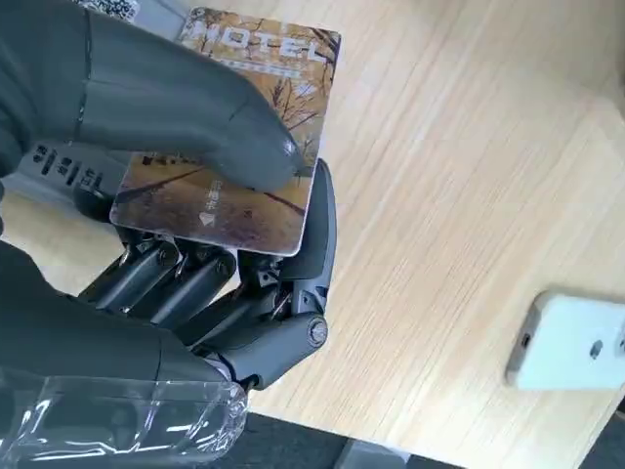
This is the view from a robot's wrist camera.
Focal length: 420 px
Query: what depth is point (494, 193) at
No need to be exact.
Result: approximately 27 cm
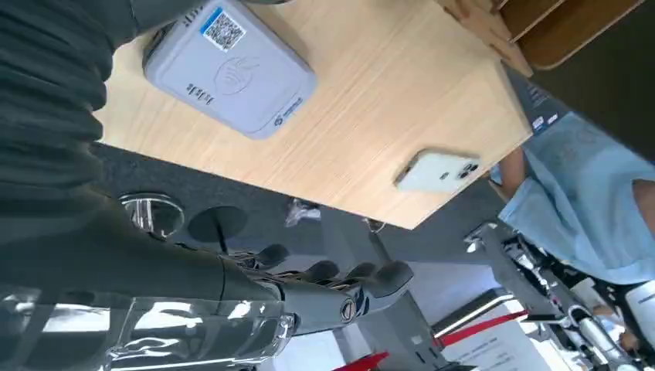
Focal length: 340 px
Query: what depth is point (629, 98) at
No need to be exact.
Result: approximately 28 cm
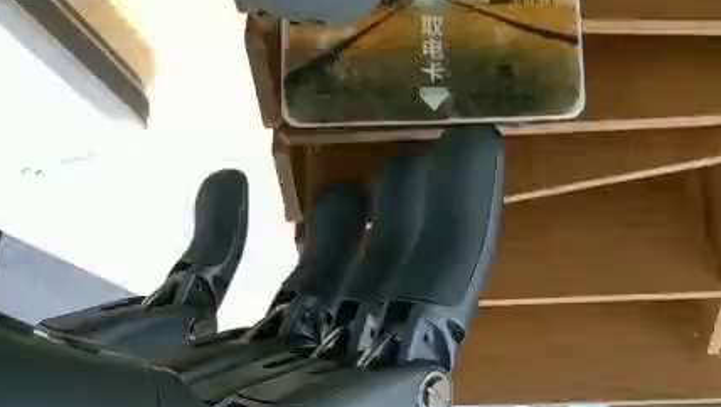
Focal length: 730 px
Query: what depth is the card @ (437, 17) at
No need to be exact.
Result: approximately 14 cm
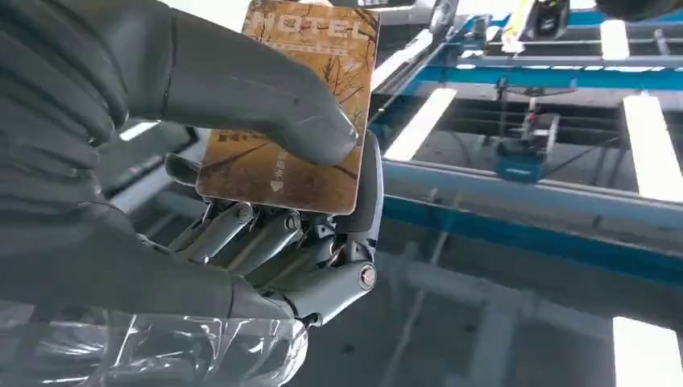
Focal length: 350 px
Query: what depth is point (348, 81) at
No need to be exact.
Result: approximately 13 cm
